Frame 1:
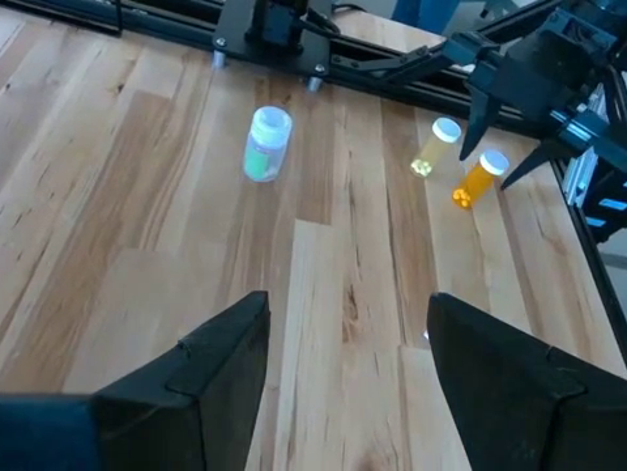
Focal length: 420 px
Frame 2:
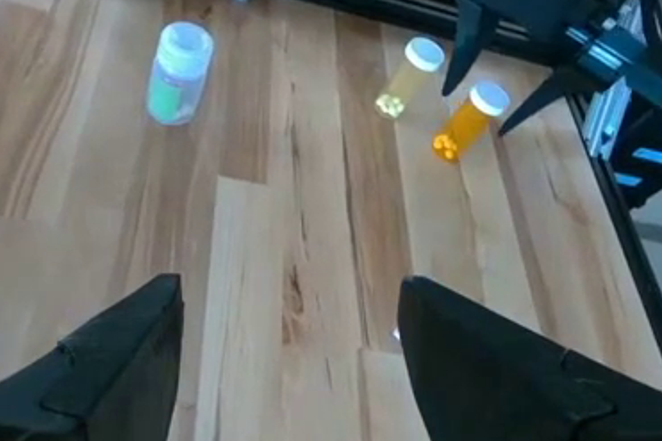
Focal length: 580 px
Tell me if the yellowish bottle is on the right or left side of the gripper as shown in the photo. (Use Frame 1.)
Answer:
Right.
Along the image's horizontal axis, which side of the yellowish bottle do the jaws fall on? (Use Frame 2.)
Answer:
Left.
